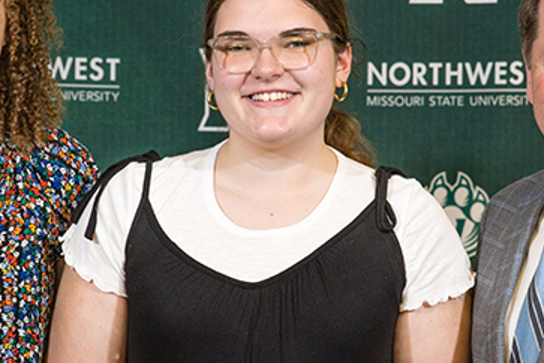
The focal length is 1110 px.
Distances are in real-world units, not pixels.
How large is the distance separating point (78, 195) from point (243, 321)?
0.44 meters

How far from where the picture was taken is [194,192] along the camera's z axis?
5.77 feet

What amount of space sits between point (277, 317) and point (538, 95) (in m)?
0.54

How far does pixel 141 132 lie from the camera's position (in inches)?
119

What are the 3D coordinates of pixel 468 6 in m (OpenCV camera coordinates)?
(0.52, -0.46, 3.01)

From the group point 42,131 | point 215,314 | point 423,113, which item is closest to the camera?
point 215,314

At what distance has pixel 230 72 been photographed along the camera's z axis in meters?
1.74

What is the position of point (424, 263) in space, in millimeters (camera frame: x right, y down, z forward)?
(236, 126, 1716)

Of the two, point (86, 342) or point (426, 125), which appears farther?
point (426, 125)

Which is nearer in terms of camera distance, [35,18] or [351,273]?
[351,273]

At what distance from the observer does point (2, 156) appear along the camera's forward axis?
6.13 feet

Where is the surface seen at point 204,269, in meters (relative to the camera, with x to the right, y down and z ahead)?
(-0.10, 0.13, 1.66)

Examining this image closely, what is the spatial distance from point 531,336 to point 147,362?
0.58m

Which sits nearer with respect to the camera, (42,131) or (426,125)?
(42,131)

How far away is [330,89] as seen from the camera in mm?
1783

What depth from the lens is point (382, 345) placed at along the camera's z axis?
1679mm

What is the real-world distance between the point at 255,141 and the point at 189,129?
1289mm

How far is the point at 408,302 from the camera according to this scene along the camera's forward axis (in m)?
1.71

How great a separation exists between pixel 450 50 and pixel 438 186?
36 cm

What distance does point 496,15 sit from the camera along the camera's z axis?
3009mm

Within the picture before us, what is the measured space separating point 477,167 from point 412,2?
0.47 metres

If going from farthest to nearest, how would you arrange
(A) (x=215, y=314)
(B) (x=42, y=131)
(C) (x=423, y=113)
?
1. (C) (x=423, y=113)
2. (B) (x=42, y=131)
3. (A) (x=215, y=314)

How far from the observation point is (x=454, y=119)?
3.01 meters
